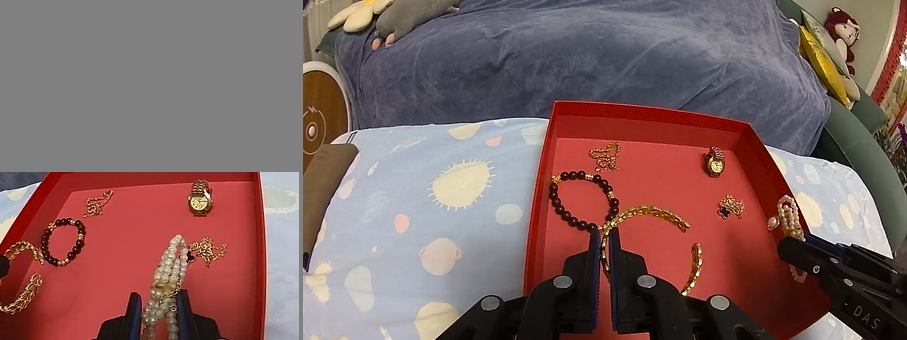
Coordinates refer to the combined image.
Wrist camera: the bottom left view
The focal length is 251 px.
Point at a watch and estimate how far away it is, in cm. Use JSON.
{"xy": [199, 199], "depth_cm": 23.0}
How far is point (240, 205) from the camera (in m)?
0.231
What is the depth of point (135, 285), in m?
0.208
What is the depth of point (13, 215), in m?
0.330
